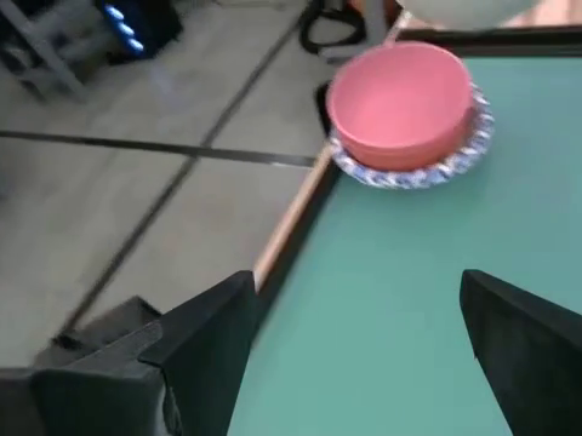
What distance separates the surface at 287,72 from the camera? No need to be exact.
83 inches
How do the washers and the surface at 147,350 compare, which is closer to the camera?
I'd need a view that shows the washers, and this one doesn't.
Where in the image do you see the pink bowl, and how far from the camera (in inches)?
401,102, 18 inches
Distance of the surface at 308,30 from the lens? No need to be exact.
89 inches
